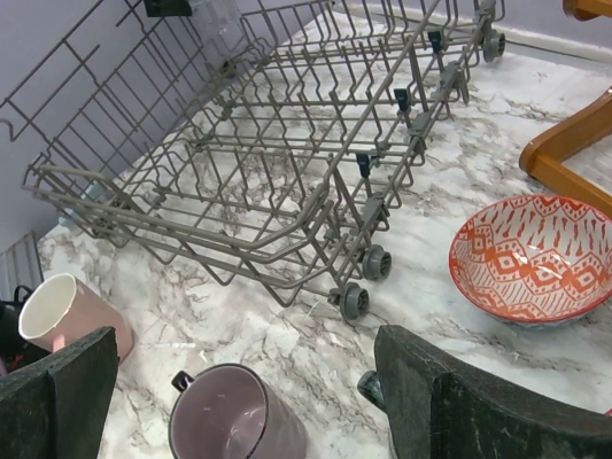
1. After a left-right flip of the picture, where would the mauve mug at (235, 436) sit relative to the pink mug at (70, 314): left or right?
left
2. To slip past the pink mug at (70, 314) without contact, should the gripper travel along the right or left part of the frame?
right
